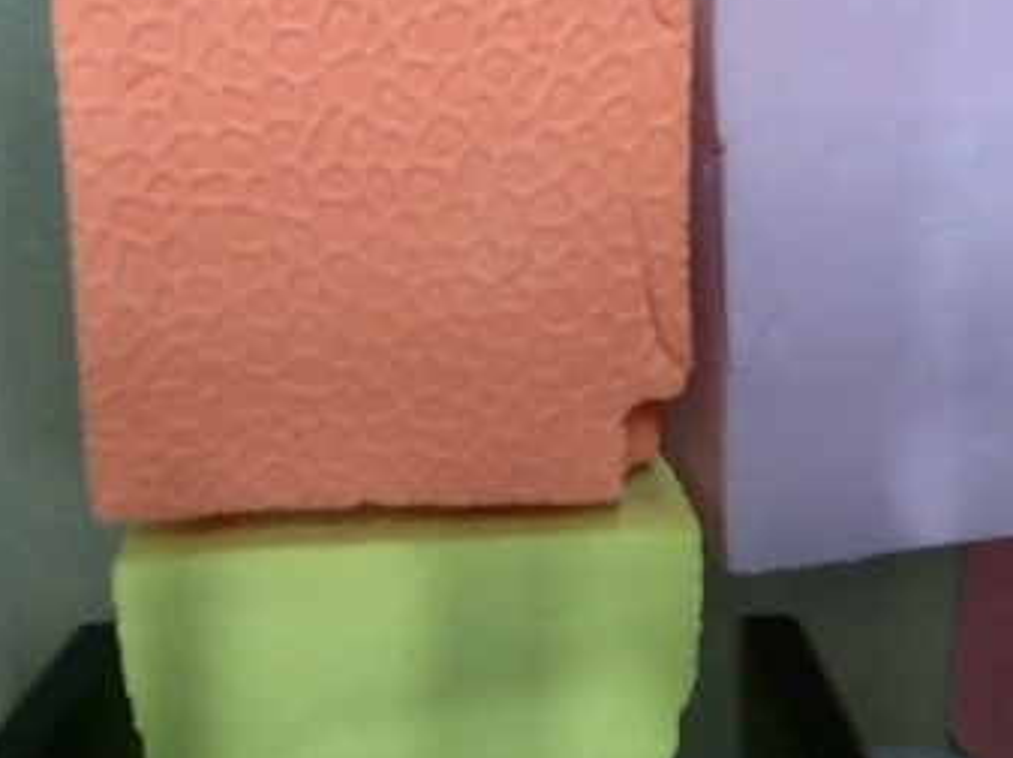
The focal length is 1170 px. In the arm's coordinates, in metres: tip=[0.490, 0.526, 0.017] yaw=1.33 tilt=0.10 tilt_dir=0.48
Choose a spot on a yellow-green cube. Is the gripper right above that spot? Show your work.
Yellow-green cube: pixel (416, 729)
Going straight down, the gripper lands at: (441, 645)
Offset right in the image ≈ -0.003 m
Offset up in the image ≈ 0.015 m, ignoring height (the point only appears below the landing spot because of the viewpoint)
Image right, in the arm's axes = (cos(yaw), sin(yaw)) = (cos(1.33), sin(1.33)) = (0.238, 0.971)
Image up, in the arm's axes = (-sin(yaw), cos(yaw)) = (-0.971, 0.238)
Move = offset right · image right + offset up · image up = -0.003 · (0.238, 0.971) + 0.015 · (-0.971, 0.238) = (-0.015, 0.001) m
Target = tip + move = (0.490, 0.526) + (-0.015, 0.001) = (0.475, 0.527) m
Length of the move = √((-0.015)² + 0.001²) = 0.015 m
Lined up (within 0.02 m)? 0.015 < 0.02, so yes
